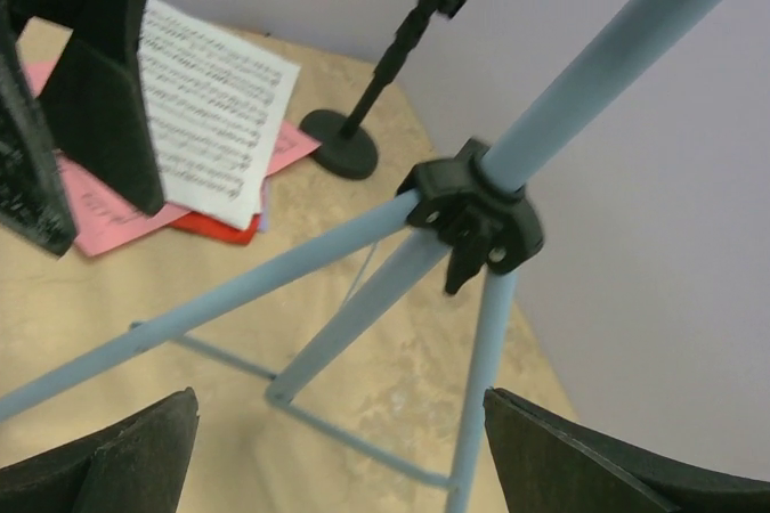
Figure out the distance from the fingertips to the black clamp at (485, 221). Reply in plain English.

About 93 mm from the black clamp at (485, 221).

